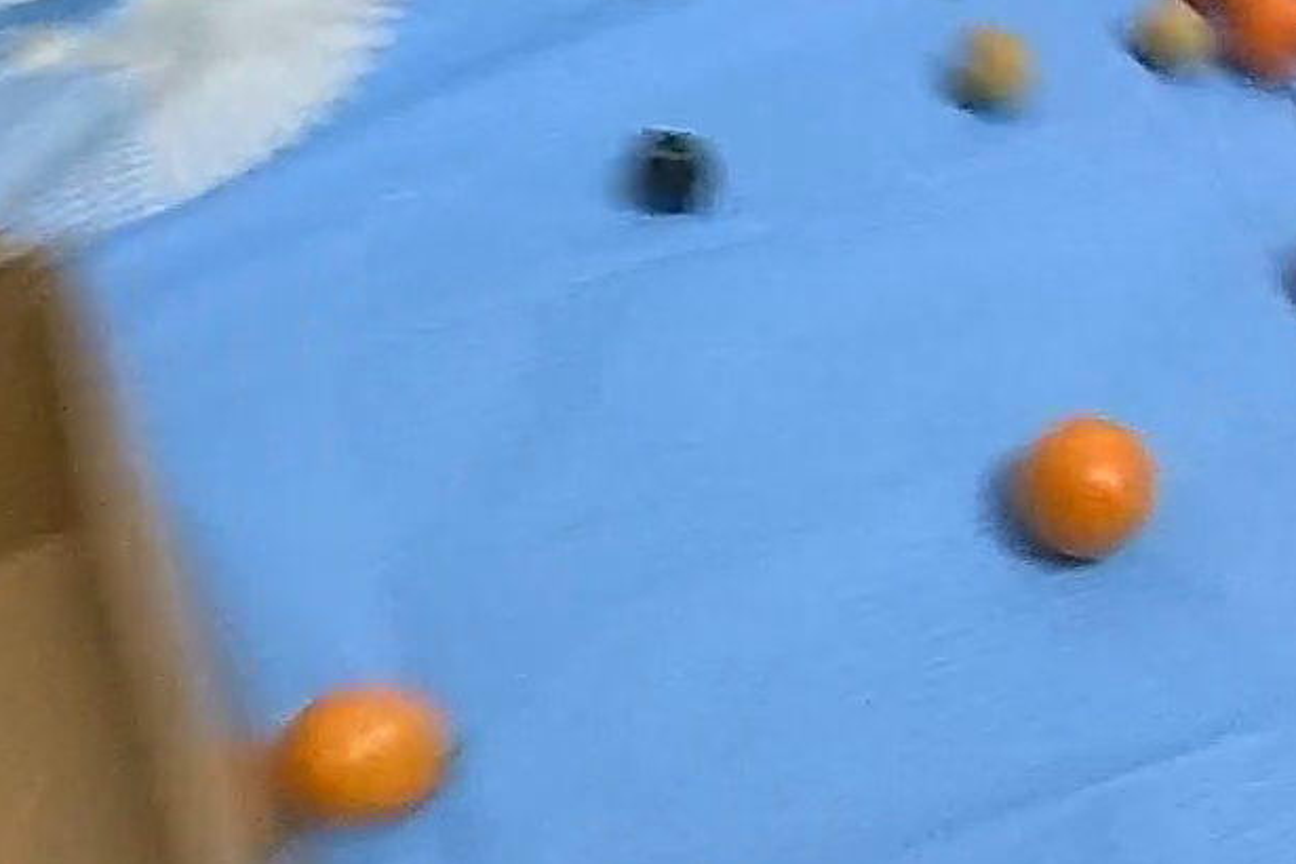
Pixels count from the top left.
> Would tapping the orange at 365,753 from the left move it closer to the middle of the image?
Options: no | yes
yes
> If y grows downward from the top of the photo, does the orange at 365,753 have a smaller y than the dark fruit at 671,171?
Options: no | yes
no
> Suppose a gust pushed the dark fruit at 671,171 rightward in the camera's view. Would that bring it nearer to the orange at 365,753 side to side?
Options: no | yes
no
